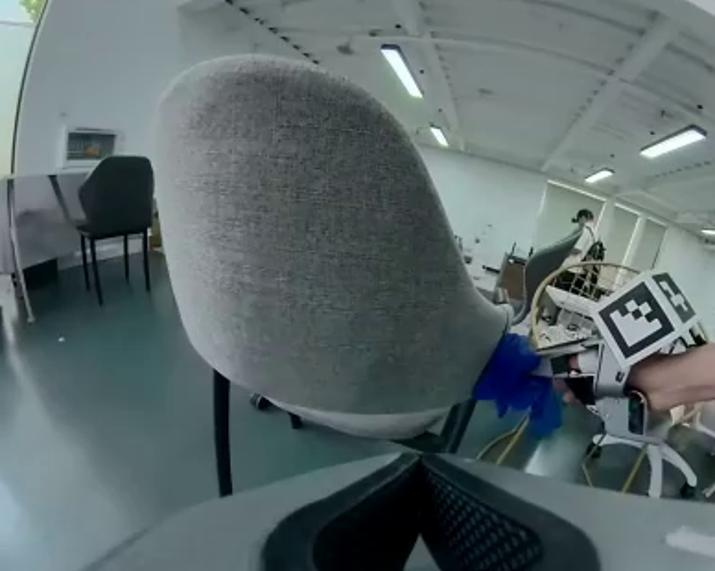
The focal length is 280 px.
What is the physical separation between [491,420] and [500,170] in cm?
557.1

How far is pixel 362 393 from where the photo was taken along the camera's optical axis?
9.18 inches

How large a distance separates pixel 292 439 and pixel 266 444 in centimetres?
8.3

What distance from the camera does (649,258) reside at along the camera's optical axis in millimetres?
3992

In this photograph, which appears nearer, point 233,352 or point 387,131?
point 387,131

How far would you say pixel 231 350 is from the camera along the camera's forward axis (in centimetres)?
24.2

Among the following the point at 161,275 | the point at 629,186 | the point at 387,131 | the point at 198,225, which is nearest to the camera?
the point at 387,131

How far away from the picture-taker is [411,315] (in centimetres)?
20.6

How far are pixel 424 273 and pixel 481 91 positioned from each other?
4289 mm

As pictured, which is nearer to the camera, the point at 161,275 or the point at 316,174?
the point at 316,174

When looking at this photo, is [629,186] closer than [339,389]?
No

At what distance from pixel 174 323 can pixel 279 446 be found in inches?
38.97

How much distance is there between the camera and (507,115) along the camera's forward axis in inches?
140.34

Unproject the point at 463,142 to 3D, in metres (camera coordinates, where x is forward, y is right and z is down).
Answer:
(5.299, 2.082, -3.046)

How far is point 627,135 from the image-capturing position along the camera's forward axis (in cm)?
243.3

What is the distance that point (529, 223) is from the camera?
4.897 m

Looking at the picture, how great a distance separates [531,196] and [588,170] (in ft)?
4.065

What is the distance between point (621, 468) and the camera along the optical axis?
69.4cm

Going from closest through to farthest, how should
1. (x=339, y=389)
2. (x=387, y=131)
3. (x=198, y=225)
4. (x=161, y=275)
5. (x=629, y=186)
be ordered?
(x=387, y=131)
(x=198, y=225)
(x=339, y=389)
(x=161, y=275)
(x=629, y=186)

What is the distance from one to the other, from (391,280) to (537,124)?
192.23 inches

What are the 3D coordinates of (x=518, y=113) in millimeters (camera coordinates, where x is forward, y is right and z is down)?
(3367, 2207, -2613)

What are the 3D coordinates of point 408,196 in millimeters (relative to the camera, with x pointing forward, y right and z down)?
(168, 30, -56)

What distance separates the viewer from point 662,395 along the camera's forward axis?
0.484ft
